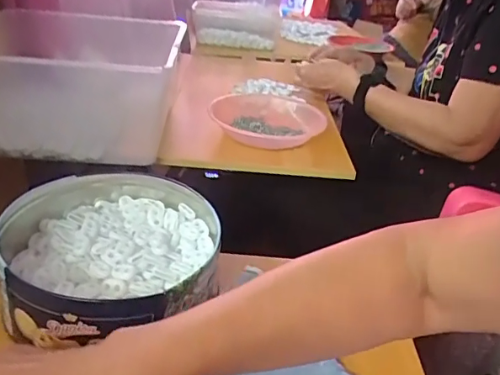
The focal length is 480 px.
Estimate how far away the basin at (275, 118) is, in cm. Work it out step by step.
Endpoints: (208, 110), (326, 127)
True size: about 20.5 cm
Apparent size = sqrt((326 - 208)^2 + (127 - 110)^2) = 119 px
Depth = focal length * true size / apparent size = 480 * 20.5 / 119 = 82.7 cm
